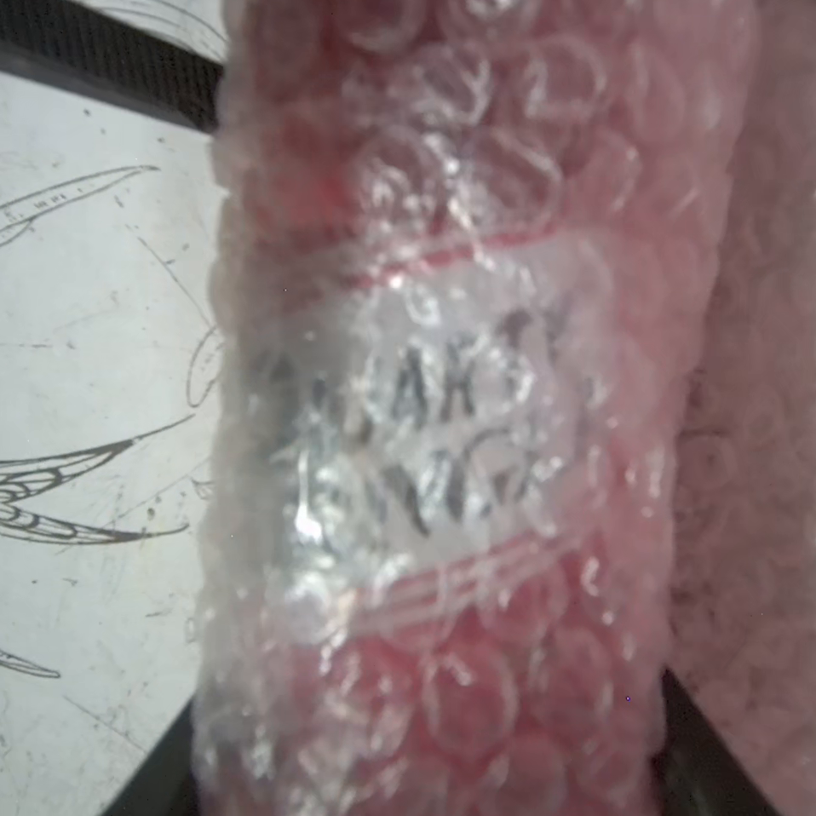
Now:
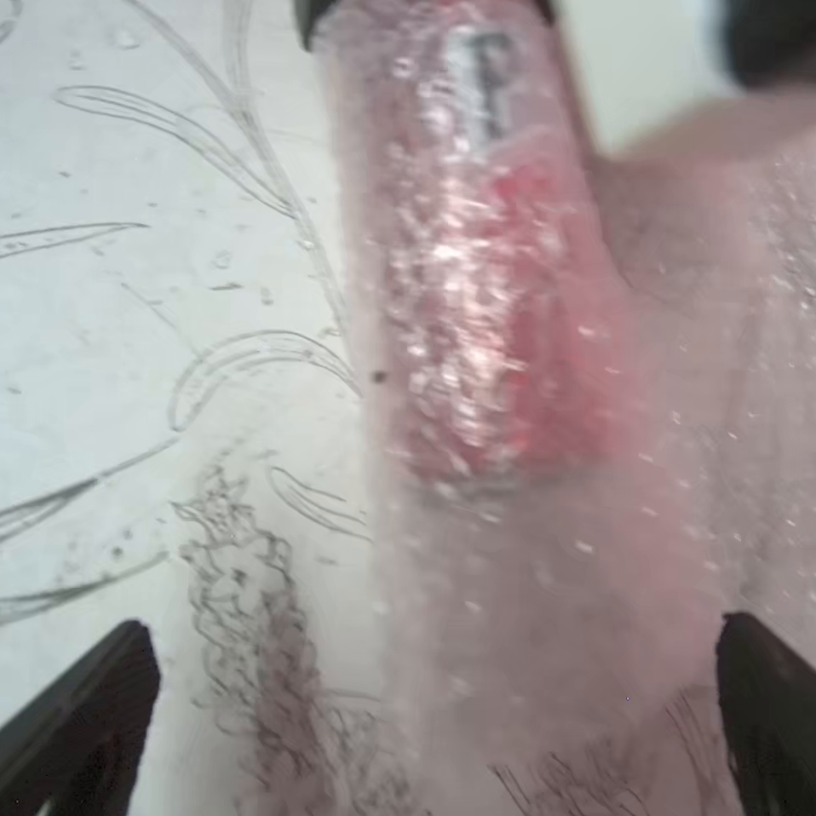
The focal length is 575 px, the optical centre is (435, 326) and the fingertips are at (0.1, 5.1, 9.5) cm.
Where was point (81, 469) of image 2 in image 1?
[121, 429]
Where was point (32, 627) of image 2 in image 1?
[99, 554]
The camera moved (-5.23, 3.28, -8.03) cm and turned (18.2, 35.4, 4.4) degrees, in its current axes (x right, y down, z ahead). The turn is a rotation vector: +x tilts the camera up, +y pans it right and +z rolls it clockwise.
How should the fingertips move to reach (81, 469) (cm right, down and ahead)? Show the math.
In image 1: (121, 429)
Lens distortion: small
With the camera's turn undone = (121, 429) rotated by (-18.2, -35.4, -4.4) degrees = (-952, 1000)
Parallax in x = -952 - 81 = -1033 px
Pixels from centre = -952 - 435 = -1387 px
Depth = (focal length × move right - pixels from centre × move ahead) / parallax = (575 × (-5.23) - (-1387) × (-8.03)) / (-1033) = (-3007.25 - 11137.61) / (-1033) = -14144.86 / (-1033) = 13.7 cm
Right of the camera ≈ -8.5 cm
Down from the camera ≈ 3.2 cm
From the fingertips = (right, down, depth) - fingertips = (-8.5, 3.2, 13.7) - (0.1, 5.1, 9.5) = (-8.6, -1.9, 4.2) cm
Between the fingers? no
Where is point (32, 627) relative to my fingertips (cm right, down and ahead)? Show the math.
In image 1: (99, 554)
Lens distortion: small
With the camera's turn undone = (99, 554) rotated by (-18.2, -35.4, -4.4) degrees = (-1291, 1535)
Parallax in x = -1291 - 32 = -1323 px
Pixels from centre = -1291 - 435 = -1726 px
Depth = (focal length × move right - pixels from centre × move ahead) / parallax = (575 × (-5.23) - (-1726) × (-8.03)) / (-1323) = (-3007.25 - 13859.78) / (-1323) = -16867.03 / (-1323) = 12.7 cm
Right of the camera ≈ -8.9 cm
Down from the camera ≈ 6.3 cm
From the fingertips = (right, down, depth) - fingertips = (-8.9, 6.3, 12.7) - (0.1, 5.1, 9.5) = (-9.0, 1.2, 3.2) cm
Between the fingers? no
